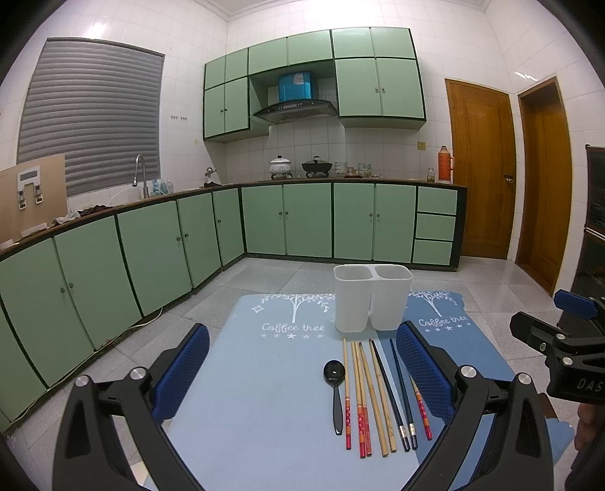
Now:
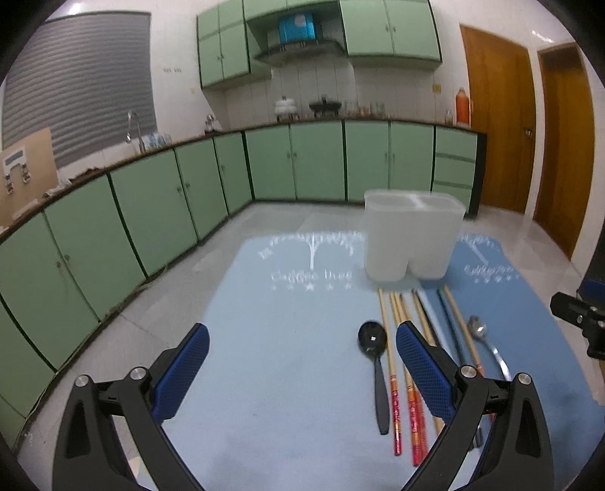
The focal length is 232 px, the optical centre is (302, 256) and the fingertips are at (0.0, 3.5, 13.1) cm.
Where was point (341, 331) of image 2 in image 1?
[311, 367]
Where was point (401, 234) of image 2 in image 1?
[358, 297]
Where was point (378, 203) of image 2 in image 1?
[344, 274]
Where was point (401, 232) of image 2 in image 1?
[358, 296]
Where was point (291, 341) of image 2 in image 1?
[274, 372]
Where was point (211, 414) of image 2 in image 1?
[208, 419]
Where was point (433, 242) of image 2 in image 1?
[385, 302]
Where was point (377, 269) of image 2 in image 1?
[343, 323]
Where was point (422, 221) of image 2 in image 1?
[378, 288]
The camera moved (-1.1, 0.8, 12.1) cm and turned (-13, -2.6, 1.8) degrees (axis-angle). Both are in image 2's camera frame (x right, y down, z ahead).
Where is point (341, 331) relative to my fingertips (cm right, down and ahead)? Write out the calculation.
Match in image 1: (311, 367)
Lens distortion: too large to triangulate
Depth by eye ≈ 27.8 cm
Right of the camera ≈ 4.9 cm
Down from the camera ≈ 9.4 cm
Offset = (right, down, depth) - fingertips = (4.9, 9.4, 27.8) - (0.0, 3.5, 13.1) = (4.9, 5.9, 14.7) cm
Between the fingers? no
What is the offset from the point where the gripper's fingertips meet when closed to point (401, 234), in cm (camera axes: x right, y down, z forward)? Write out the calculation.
Match in image 1: (358, 297)
Lens distortion: too large to triangulate
Depth by eye ≈ 30.1 cm
Right of the camera ≈ 13.7 cm
Down from the camera ≈ -3.1 cm
Offset = (right, down, depth) - fingertips = (13.7, -3.1, 30.1) - (0.0, 3.5, 13.1) = (13.7, -6.6, 17.0) cm
Between the fingers? no
